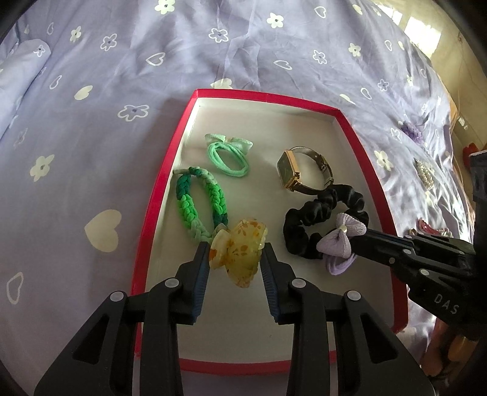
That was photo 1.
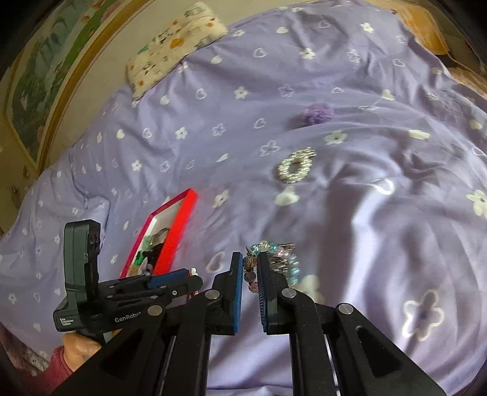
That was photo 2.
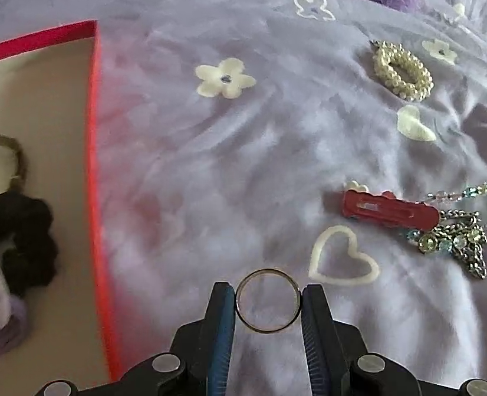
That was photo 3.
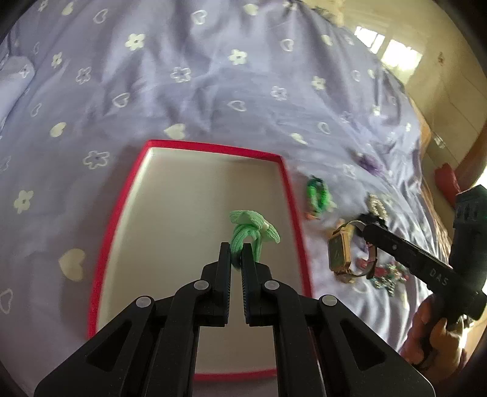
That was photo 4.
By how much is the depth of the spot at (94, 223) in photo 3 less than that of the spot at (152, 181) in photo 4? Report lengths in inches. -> 3.7
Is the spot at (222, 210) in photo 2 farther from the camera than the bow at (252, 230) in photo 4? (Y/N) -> Y
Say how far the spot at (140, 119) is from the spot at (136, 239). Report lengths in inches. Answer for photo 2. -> 16.8
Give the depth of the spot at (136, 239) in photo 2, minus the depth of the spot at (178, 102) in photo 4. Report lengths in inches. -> 7.3
